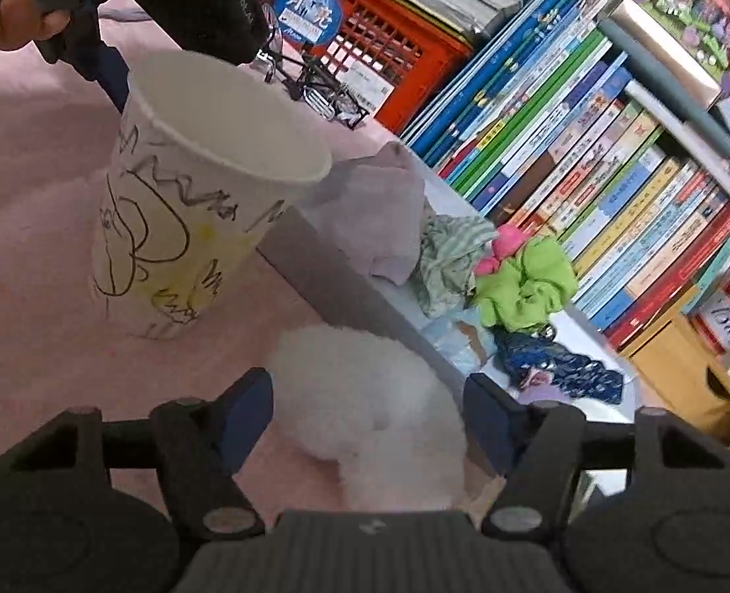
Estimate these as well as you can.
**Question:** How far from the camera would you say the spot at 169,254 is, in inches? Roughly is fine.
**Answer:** I'd say 6 inches.

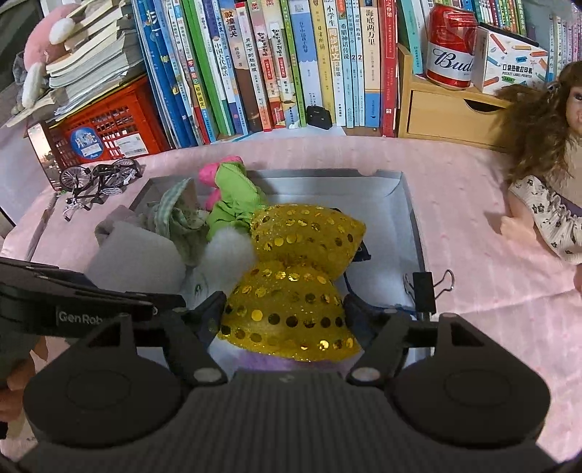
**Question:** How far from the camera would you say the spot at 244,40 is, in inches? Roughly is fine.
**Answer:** I'd say 12 inches.

